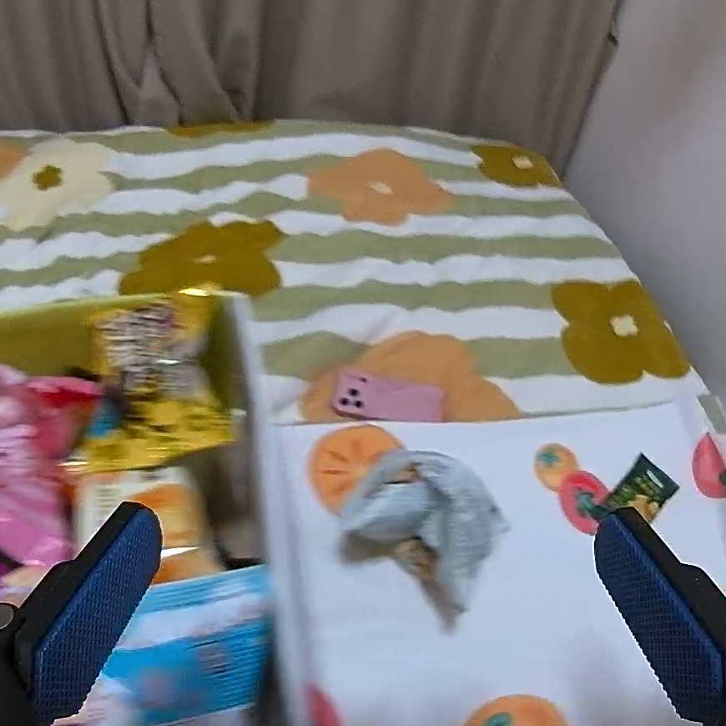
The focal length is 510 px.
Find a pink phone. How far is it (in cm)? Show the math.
Location: (390, 400)
Opposite edges: (335, 389), (442, 411)
Apparent span = √((442 − 335)² + (411 − 389)²) = 109 px
True span ≈ 15.0 cm
Depth = focal length × true span ÷ apparent span = 510 × 15.0 ÷ 109 = 70.2 cm
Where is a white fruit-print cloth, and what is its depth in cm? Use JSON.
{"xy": [423, 688], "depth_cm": 30.2}
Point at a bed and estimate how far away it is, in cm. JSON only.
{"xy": [423, 245], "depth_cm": 94.0}
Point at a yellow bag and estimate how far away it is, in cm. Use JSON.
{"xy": [156, 387], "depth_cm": 26.4}
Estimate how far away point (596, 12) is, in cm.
97.6
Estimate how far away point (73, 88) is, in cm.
97.6
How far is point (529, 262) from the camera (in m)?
0.948
